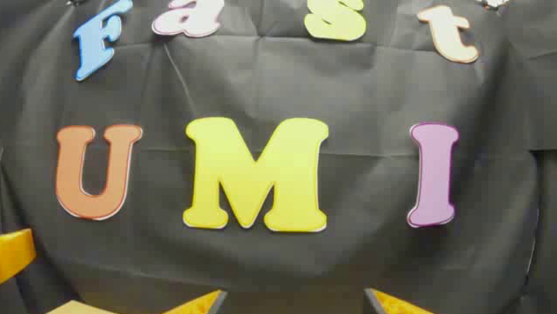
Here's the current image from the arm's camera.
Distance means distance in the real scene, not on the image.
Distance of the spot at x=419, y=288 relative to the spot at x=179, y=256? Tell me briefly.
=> Looks like 650 mm.
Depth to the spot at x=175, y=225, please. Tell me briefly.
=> 639 mm, roughly.
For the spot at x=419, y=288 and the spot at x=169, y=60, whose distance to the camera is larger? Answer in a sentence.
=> That would be the spot at x=169, y=60.
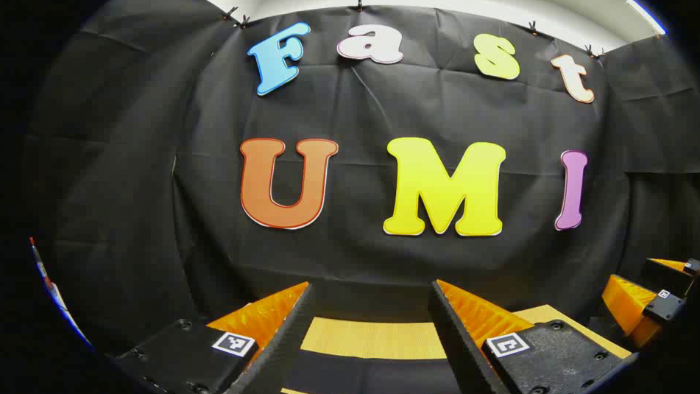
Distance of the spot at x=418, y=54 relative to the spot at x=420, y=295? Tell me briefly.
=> Looks like 835 mm.
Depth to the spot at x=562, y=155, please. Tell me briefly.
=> 498 mm, roughly.
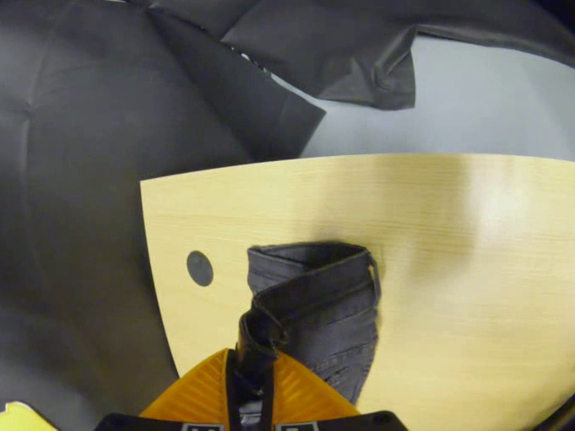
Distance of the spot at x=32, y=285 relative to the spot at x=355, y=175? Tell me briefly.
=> Looks like 419 mm.
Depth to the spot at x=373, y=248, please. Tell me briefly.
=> 223 mm, roughly.
